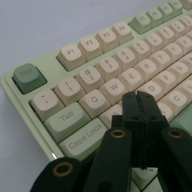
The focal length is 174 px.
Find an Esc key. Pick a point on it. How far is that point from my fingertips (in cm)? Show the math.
Where the fingertips would meet: pixel (132, 107), depth ≈ 11.4 cm
Esc key: pixel (29, 77), depth ≈ 12.6 cm
Forward = object depth - fingertip depth = 12.6 - 11.4 = 1.2 cm
Right of the fingertips ≈ -7.4 cm
Down from the fingertips ≈ -2.1 cm
Total distance = √(forward² + right² + down²) = √(1.2² + (-7.4)² + (-2.1)²) = 7.8 cm
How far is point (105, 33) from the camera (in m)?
0.16
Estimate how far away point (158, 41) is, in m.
0.17
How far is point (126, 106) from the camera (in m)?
0.08
